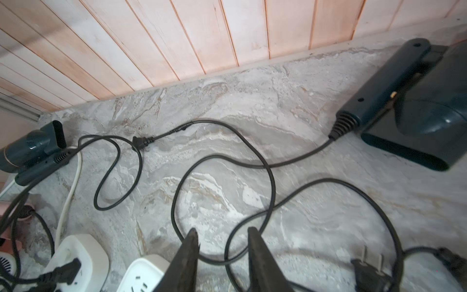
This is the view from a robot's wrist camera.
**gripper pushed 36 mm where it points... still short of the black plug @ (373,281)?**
no

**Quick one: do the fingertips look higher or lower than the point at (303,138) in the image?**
In the image, the fingertips appear lower than the point at (303,138).

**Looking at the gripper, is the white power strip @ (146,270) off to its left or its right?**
Confirmed: left.

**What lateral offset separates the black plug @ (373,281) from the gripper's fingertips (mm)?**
134 mm right.

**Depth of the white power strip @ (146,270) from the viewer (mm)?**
Maybe 207 mm.

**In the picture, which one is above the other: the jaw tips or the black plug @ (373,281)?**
The jaw tips appear above the black plug @ (373,281) in the picture.

